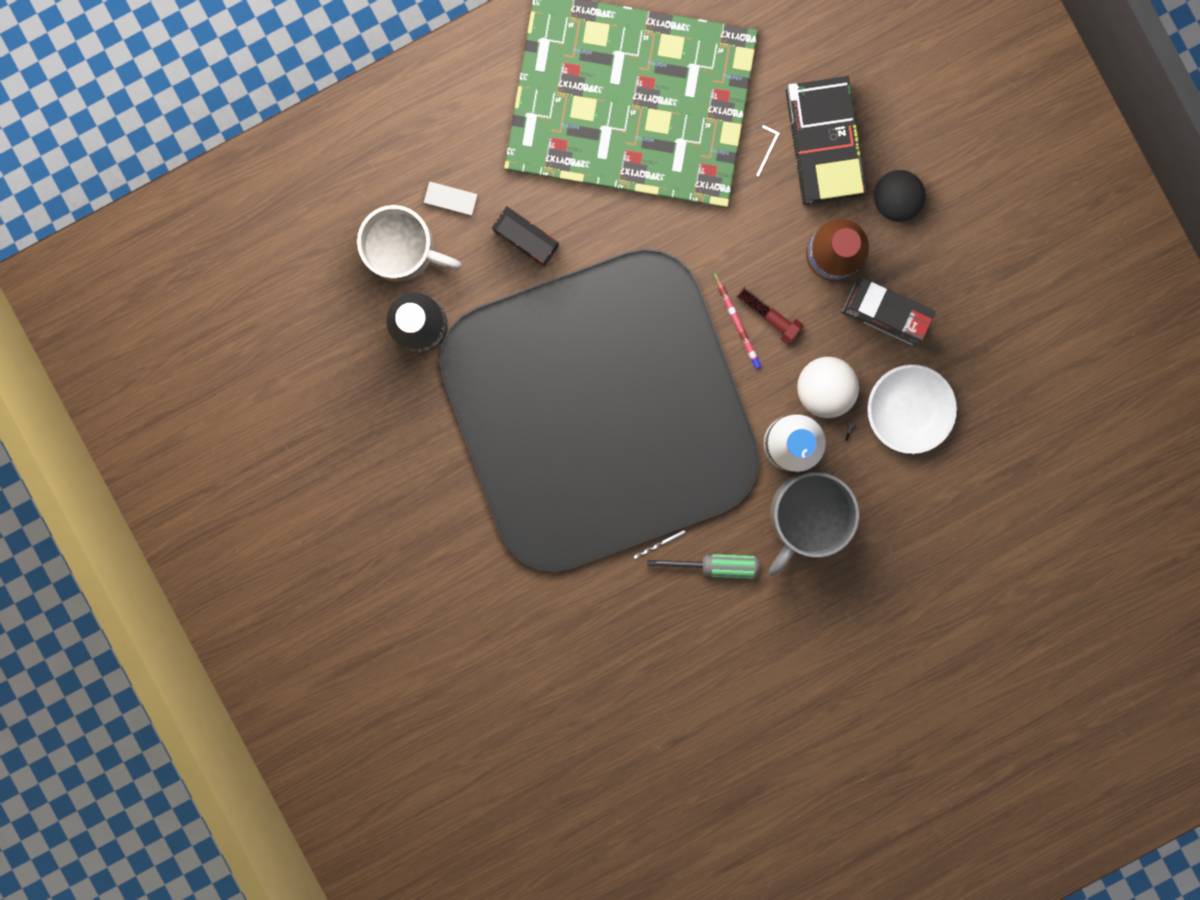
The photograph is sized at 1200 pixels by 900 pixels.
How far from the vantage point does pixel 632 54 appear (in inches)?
169.09

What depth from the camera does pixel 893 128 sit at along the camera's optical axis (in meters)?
4.319

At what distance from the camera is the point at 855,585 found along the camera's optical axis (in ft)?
14.170

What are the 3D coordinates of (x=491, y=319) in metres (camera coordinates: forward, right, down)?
(4.316, -0.119, -0.143)

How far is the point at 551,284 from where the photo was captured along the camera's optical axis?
14.161 ft

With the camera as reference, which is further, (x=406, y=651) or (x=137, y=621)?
(x=406, y=651)

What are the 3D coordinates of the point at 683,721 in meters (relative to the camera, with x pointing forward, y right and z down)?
(4.319, 0.092, 0.298)

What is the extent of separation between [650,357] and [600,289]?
9.3 cm

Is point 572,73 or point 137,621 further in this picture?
point 572,73

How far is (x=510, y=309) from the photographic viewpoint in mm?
4316

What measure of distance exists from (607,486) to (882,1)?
61.2cm

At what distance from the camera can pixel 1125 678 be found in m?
4.319

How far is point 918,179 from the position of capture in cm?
427.9

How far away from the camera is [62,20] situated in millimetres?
4921

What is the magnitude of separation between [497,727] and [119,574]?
1.643 ft

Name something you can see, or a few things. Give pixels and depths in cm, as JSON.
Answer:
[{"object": "ball", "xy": [899, 195], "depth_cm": 426.3}, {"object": "bowl", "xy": [912, 409], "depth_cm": 431.5}]

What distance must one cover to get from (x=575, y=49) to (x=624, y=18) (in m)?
0.063

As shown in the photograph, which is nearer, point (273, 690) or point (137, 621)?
point (137, 621)
